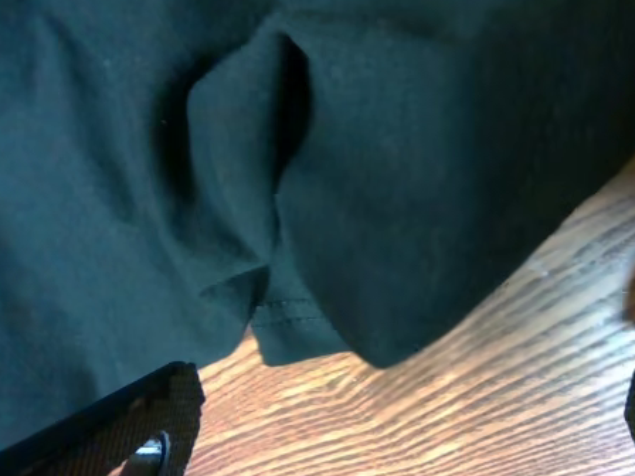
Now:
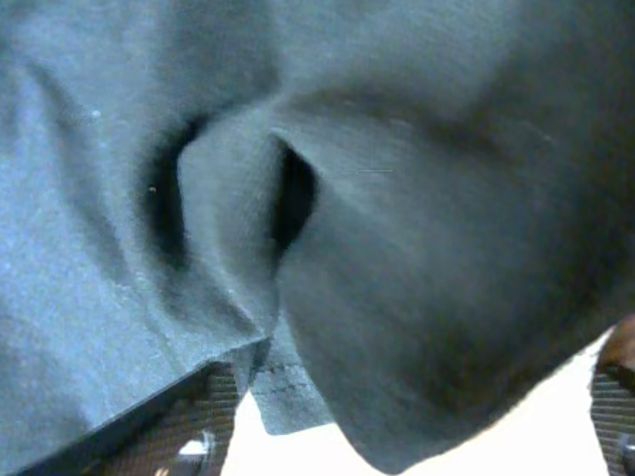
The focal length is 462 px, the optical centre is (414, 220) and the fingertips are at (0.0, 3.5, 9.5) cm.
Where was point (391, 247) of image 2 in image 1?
[378, 148]
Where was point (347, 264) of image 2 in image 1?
[340, 170]
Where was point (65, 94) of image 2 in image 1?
[80, 45]
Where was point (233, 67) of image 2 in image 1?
[237, 11]
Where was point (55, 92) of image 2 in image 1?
[71, 44]
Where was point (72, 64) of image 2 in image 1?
[88, 14]
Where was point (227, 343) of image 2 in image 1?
[230, 269]
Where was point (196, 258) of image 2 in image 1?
[202, 190]
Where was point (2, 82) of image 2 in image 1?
[21, 33]
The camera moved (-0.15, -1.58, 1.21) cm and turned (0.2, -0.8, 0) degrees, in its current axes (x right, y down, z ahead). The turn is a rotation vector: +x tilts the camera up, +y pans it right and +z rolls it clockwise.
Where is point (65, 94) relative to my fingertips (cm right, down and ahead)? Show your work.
Match in image 1: (80, 45)
Lens distortion: small
With the camera's turn undone = (80, 45) rotated by (-0.2, 0.8, 0) degrees = (90, 49)
Parallax in y = 49 - 94 = -45 px
Pixels from centre = 49 - 220 = -171 px
Depth = (focal length · move down - pixels from centre · move ahead) / parallax = (462 · (-1.58) - (-171) · 1.21) / (-45) = (-729.96 - (-206.91)) / (-45) = -523.05 / (-45) = 11.6 cm
Right of the camera = (x - centre x) · depth / focal length = (65 - 414) · 11.6 / 462 = -8.8 cm
Down from the camera = (y - centre y) · depth / focal length = (94 - 220) · 11.6 / 462 = -3.2 cm
Offset = (right, down, depth) - fingertips = (-8.8, -3.2, 11.6) - (0.0, 3.5, 9.5) = (-8.8, -6.7, 2.1) cm
Would closing now pinch that exact spot? no
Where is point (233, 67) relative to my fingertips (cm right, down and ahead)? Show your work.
Match in image 1: (237, 11)
Lens distortion: small
With the camera's turn undone = (237, 11) rotated by (-0.2, 0.8, 0) degrees = (245, 14)
Parallax in y = 14 - 67 = -53 px
Pixels from centre = 14 - 220 = -206 px
Depth = (focal length · move down - pixels from centre · move ahead) / parallax = (462 · (-1.58) - (-206) · 1.21) / (-53) = (-729.96 - (-249.26)) / (-53) = -480.7 / (-53) = 9.1 cm
Right of the camera = (x - centre x) · depth / focal length = (233 - 414) · 9.1 / 462 = -3.6 cm
Down from the camera = (y - centre y) · depth / focal length = (67 - 220) · 9.1 / 462 = -3.0 cm
Offset = (right, down, depth) - fingertips = (-3.6, -3.0, 9.1) - (0.0, 3.5, 9.5) = (-3.6, -6.5, -0.4) cm
Would closing now pinch that exact spot? no
